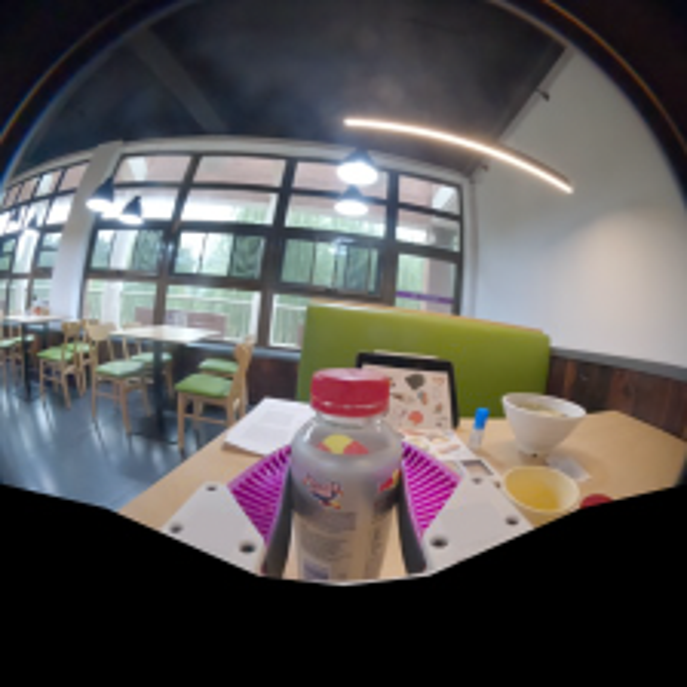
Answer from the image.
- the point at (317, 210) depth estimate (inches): 113.8
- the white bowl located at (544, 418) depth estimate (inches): 13.6
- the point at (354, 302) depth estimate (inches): 118.7
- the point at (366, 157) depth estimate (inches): 66.6
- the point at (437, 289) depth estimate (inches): 123.5
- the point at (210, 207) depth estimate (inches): 102.6
